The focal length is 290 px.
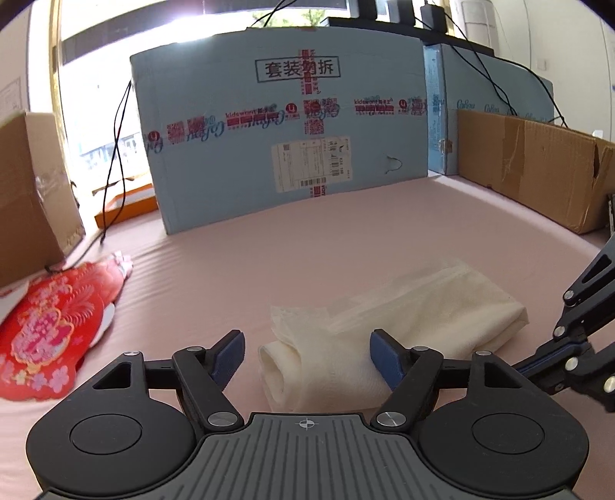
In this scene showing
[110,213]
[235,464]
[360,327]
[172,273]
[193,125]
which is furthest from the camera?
[110,213]

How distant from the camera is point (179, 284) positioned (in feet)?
0.898

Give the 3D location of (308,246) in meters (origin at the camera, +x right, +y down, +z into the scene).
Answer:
(0.000, -0.022, 0.313)

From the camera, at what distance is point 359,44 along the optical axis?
35.0 cm

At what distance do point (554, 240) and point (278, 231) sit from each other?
0.364 m

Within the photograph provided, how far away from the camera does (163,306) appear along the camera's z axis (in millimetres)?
244

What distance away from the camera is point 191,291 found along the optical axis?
0.261 m

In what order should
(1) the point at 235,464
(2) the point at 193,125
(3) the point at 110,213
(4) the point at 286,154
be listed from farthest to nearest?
(3) the point at 110,213, (4) the point at 286,154, (2) the point at 193,125, (1) the point at 235,464

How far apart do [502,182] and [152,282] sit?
1.793 ft

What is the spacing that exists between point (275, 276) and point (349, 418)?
0.700ft

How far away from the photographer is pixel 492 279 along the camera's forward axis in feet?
0.739

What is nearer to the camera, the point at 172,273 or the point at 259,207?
the point at 172,273

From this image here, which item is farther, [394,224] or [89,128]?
[89,128]

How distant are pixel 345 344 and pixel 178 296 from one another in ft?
0.596

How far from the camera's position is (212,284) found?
26.9 cm

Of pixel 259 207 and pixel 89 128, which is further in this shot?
pixel 89 128

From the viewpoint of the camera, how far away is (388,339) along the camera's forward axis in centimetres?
12.8

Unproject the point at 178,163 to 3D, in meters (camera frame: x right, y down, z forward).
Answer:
(-0.181, -0.142, 0.350)

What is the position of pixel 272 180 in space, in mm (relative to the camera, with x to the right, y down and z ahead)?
(-55, -128, 415)

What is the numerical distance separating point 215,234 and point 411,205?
277 mm

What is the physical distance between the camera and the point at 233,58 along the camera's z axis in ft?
1.017

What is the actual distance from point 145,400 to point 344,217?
336 mm

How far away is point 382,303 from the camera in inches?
6.87
